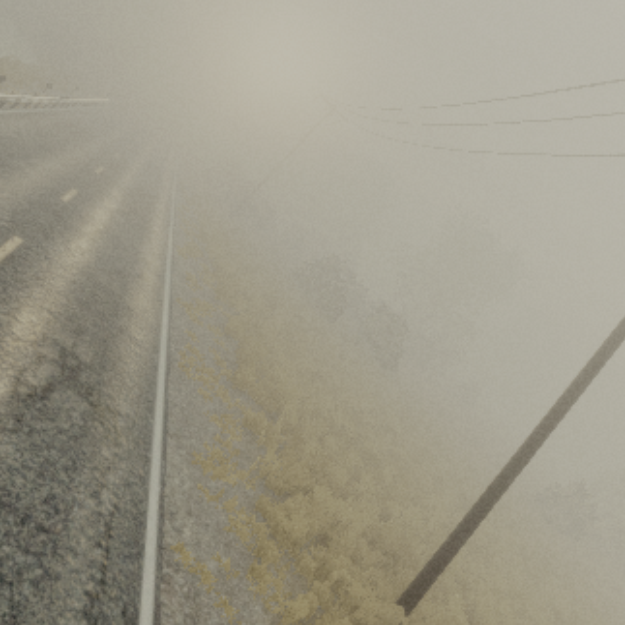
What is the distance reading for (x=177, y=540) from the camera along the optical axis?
926 cm

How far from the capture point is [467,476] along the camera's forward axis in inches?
1025

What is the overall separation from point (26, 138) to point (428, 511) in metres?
17.7

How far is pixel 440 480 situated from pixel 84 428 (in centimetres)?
1494

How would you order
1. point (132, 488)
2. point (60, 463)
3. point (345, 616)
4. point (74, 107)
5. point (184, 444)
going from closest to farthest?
point (60, 463)
point (132, 488)
point (345, 616)
point (184, 444)
point (74, 107)

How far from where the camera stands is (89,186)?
22322mm

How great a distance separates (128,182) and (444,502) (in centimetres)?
1913

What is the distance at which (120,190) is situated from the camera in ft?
84.7

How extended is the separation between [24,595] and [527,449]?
7.53 m

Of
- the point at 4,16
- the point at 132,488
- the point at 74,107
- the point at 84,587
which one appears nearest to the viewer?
the point at 84,587

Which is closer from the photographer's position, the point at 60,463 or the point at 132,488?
the point at 60,463

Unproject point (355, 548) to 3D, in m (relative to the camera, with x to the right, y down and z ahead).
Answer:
(0.96, 4.49, 13.11)

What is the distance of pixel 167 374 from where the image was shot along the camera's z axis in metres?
13.6

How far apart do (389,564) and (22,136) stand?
58.2ft

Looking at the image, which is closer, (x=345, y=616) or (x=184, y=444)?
(x=345, y=616)

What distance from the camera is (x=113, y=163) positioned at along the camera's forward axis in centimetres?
3008

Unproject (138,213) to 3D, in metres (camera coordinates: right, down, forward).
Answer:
(-6.44, -3.92, 24.55)

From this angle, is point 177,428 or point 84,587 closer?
point 84,587

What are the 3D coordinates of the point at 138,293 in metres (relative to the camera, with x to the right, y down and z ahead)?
(-4.18, -0.62, 16.38)

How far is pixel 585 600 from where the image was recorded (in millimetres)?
21907

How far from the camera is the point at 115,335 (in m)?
13.0
